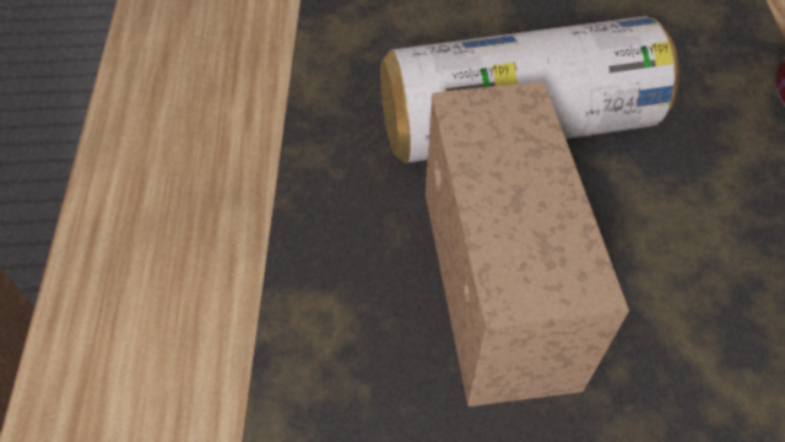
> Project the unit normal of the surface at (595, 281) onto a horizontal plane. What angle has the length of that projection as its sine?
Approx. 0 deg
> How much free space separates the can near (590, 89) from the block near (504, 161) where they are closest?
Approx. 0.007 m
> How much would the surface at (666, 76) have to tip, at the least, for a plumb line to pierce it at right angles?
Approx. 52 deg
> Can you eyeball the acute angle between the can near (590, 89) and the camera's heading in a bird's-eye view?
Approx. 79 deg
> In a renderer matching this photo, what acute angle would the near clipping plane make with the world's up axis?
Approx. 54 deg
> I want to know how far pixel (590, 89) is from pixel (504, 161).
Approx. 0.083 m
